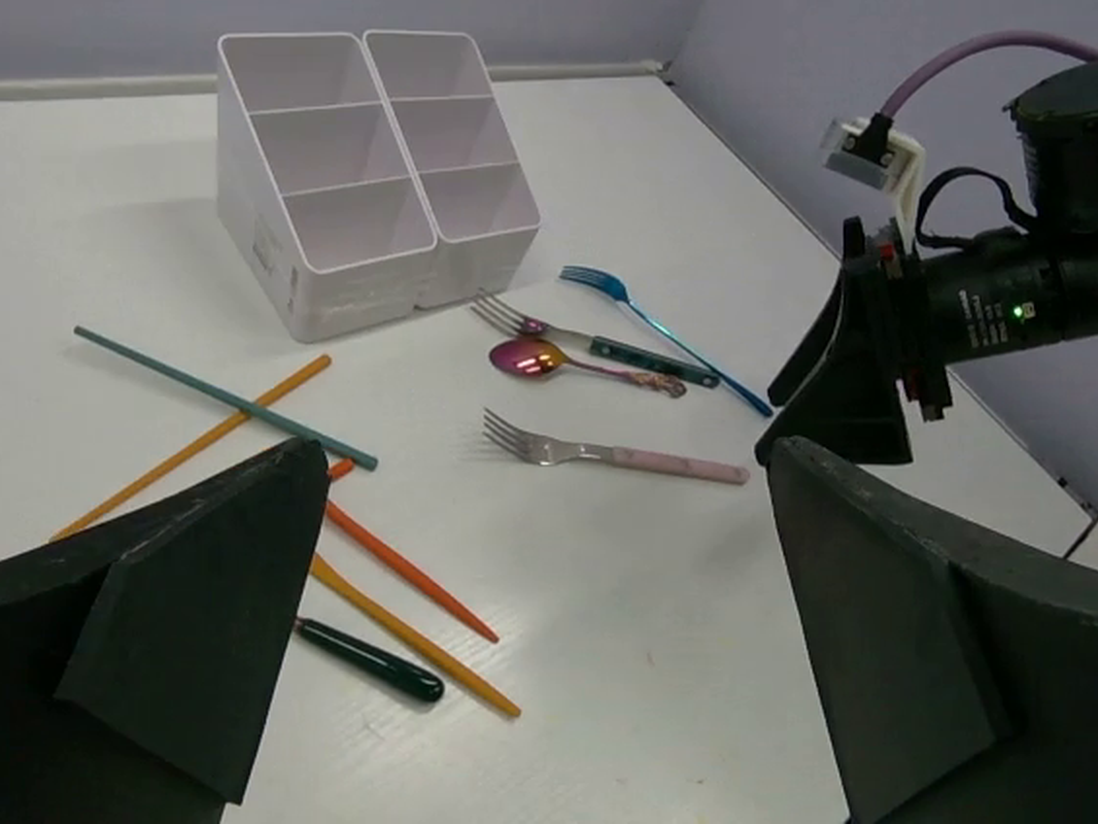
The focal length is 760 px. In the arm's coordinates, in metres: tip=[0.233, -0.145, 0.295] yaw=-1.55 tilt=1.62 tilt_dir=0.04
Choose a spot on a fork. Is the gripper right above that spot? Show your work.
Fork: pixel (537, 449)
Going straight down, the gripper lands at: (336, 797)
Error right in the image ≈ 0.091 m
Error up in the image ≈ 0.220 m
Image right, in the arm's axes = (cos(yaw), sin(yaw)) = (cos(-1.55), sin(-1.55)) = (0.021, -1.000)
Image up, in the arm's axes = (-sin(yaw), cos(yaw)) = (1.000, 0.021)
Move = error right × image right + error up × image up = 0.091 × (0.021, -1.000) + 0.220 × (1.000, 0.021) = (0.222, -0.086) m
Goal = tip + move = (0.233, -0.145) + (0.222, -0.086) = (0.455, -0.231) m
Distance to move = √(0.222² + (-0.086)²) = 0.238 m
Lined up (within 0.02 m)? 0.238 ≥ 0.02, so no
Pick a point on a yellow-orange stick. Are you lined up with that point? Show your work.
Yellow-orange stick: pixel (321, 362)
Going straight down, the gripper lands at: (336, 797)
Error right in the image ≈ -0.061 m
Error up in the image ≈ 0.246 m
Image right, in the arm's axes = (cos(yaw), sin(yaw)) = (cos(-1.55), sin(-1.55)) = (0.021, -1.000)
Image up, in the arm's axes = (-sin(yaw), cos(yaw)) = (1.000, 0.021)
Move = error right × image right + error up × image up = -0.061 × (0.021, -1.000) + 0.246 × (1.000, 0.021) = (0.245, 0.066) m
Goal = tip + move = (0.233, -0.145) + (0.245, 0.066) = (0.478, -0.079) m
Distance to move = √(0.245² + 0.066²) = 0.254 m
Lined up (within 0.02 m)? 0.254 ≥ 0.02, so no
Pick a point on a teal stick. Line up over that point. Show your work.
Teal stick: pixel (148, 362)
Going straight down, the gripper lands at: (336, 797)
Error right in the image ≈ -0.154 m
Error up in the image ≈ 0.212 m
Image right, in the arm's axes = (cos(yaw), sin(yaw)) = (cos(-1.55), sin(-1.55)) = (0.021, -1.000)
Image up, in the arm's axes = (-sin(yaw), cos(yaw)) = (1.000, 0.021)
Move = error right × image right + error up × image up = -0.154 × (0.021, -1.000) + 0.212 × (1.000, 0.021) = (0.209, 0.158) m
Goal = tip + move = (0.233, -0.145) + (0.209, 0.158) = (0.442, 0.013) m
Distance to move = √(0.209² + 0.158²) = 0.262 m
Lined up before moving (within 0.02 m)? 0.262 ≥ 0.02, so no
